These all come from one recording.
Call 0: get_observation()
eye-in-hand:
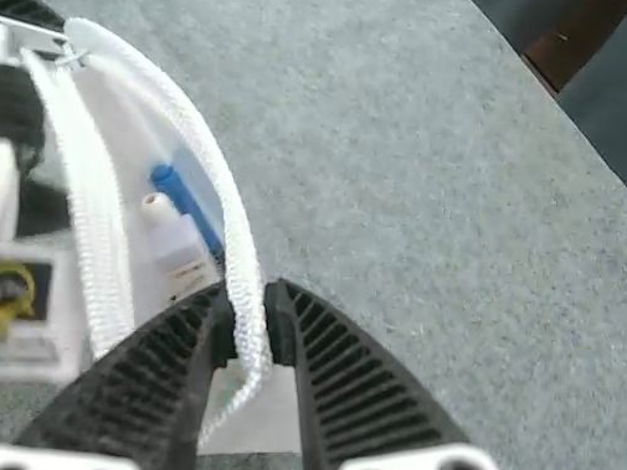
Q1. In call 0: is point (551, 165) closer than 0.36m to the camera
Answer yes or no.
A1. No.

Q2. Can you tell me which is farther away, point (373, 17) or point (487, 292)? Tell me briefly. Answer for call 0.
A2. Of point (373, 17) and point (487, 292), the more distant from the viewpoint is point (373, 17).

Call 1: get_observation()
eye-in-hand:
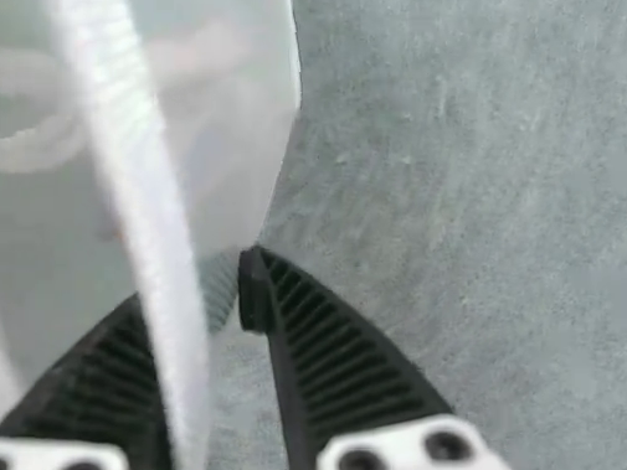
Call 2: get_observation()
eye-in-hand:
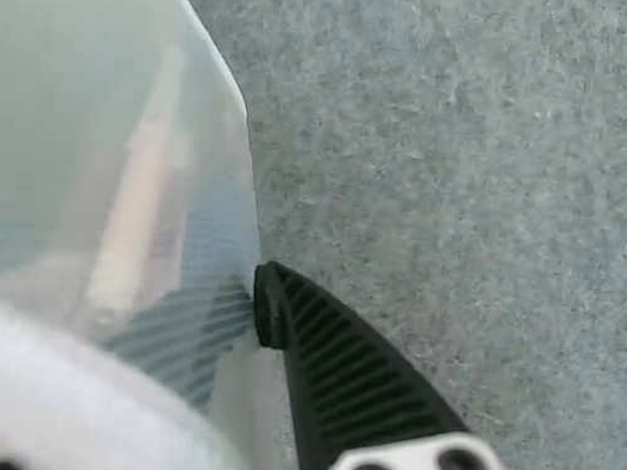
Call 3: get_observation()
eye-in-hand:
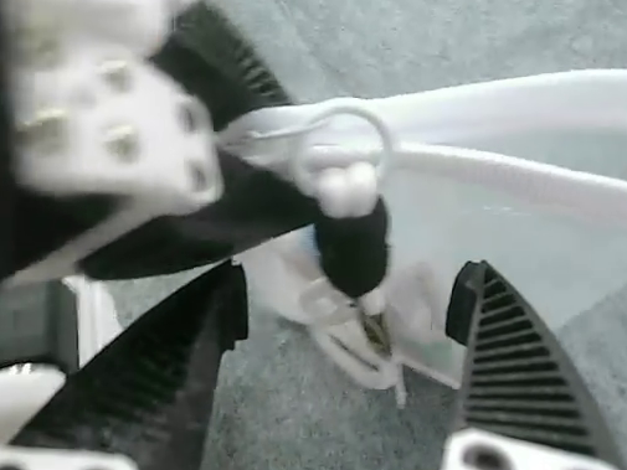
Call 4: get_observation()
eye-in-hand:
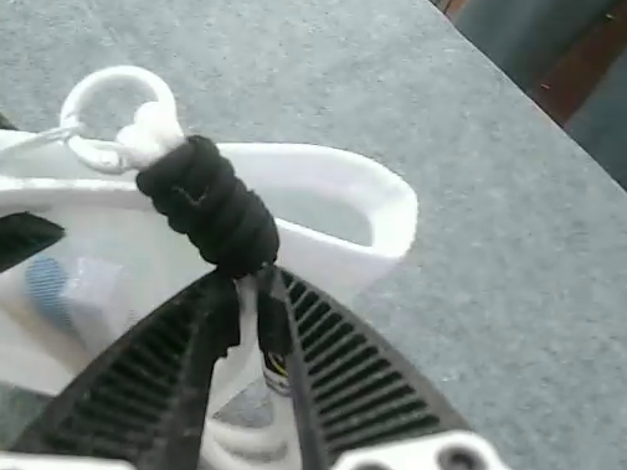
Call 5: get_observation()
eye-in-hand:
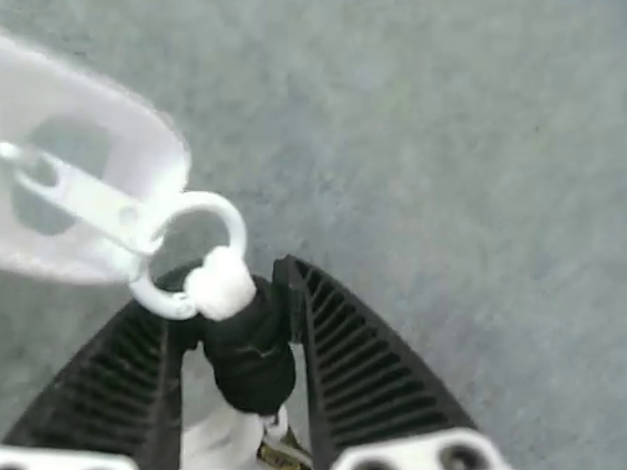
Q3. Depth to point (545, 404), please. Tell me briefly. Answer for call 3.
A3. Point (545, 404) appears at a camera distance of 0.093m.

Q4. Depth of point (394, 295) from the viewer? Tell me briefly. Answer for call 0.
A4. Point (394, 295) sits 0.407m from the camera.

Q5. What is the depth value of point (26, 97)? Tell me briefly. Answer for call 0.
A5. Measured from the camera, point (26, 97) is 0.155m away.

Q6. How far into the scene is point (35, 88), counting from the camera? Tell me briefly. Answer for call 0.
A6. In camera coordinates, point (35, 88) has a depth of 0.158m.

